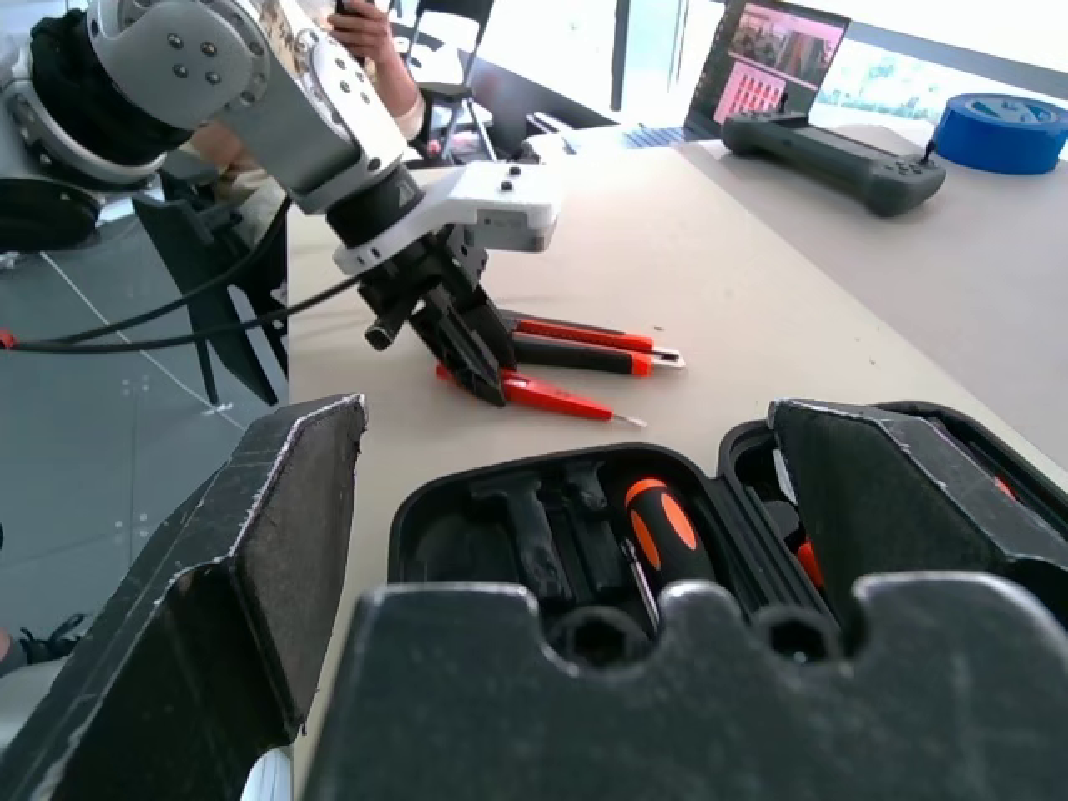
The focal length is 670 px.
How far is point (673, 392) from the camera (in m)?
0.383
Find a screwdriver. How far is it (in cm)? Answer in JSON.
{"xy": [664, 534], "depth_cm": 27.0}
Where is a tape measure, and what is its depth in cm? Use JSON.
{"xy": [1007, 134], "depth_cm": 62.3}
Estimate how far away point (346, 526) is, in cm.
9.3
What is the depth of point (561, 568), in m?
0.266
